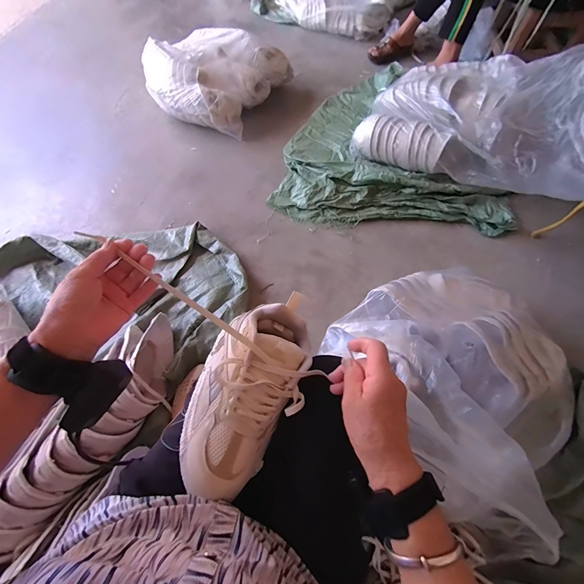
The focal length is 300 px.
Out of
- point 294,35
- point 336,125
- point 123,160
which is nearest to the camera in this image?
point 123,160

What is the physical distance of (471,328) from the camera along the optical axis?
66.5 centimetres

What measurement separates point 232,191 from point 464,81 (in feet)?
2.80

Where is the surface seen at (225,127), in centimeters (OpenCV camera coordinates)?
(-25.0, -61.8, 114.4)

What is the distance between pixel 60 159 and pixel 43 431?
997 millimetres

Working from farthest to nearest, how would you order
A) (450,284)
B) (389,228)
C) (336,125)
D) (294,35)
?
1. (294,35)
2. (336,125)
3. (389,228)
4. (450,284)

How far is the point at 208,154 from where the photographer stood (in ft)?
3.85

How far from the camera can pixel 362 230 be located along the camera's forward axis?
998mm

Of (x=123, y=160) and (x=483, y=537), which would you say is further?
(x=123, y=160)

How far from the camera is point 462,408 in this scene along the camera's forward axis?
0.65 m

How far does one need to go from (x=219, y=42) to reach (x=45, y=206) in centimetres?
85.9

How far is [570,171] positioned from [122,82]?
169.1 cm

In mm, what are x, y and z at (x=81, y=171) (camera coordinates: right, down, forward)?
(-746, -427, 1079)

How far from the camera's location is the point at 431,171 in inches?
40.21

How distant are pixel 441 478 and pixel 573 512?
0.38 meters

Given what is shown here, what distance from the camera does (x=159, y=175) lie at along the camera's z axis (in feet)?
3.61

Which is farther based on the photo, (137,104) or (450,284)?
(137,104)

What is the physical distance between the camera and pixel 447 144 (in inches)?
37.75

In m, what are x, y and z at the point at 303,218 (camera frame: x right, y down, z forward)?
(0.039, -0.247, 1.026)

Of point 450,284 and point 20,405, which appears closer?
point 20,405

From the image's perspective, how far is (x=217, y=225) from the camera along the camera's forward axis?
3.342 ft

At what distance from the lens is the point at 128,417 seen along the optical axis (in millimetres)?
650

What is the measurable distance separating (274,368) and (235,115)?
43.11 inches
